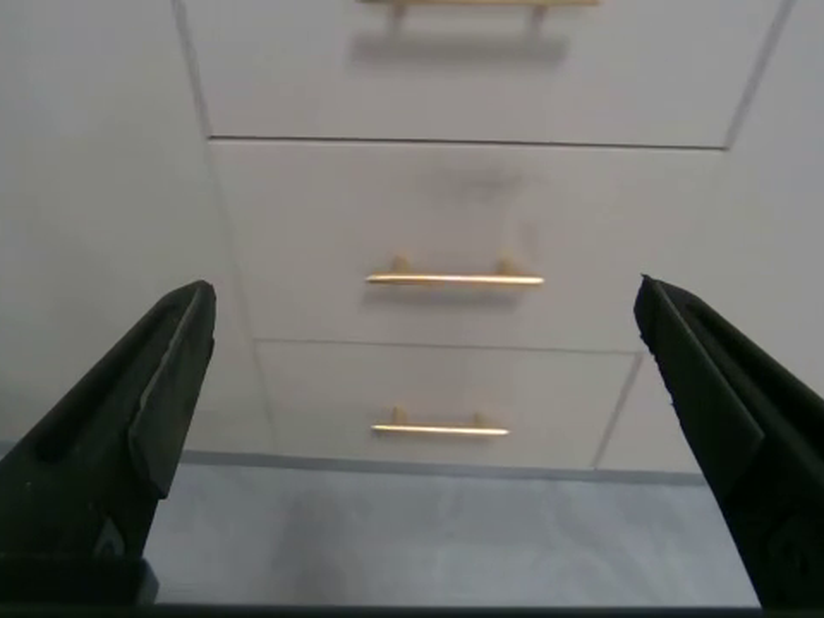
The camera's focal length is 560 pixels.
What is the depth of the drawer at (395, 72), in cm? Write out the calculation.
Real size ≈ 41.9 cm
Opposite edges: (201, 72), (751, 72)
Size in the image = 751 - 201 = 550 px
Depth = focal length × real size / size in the image = 560 × 41.9 / 550 = 42.7 cm
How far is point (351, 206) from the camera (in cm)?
51.5
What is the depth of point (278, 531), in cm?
75.2
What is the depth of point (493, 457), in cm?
81.7
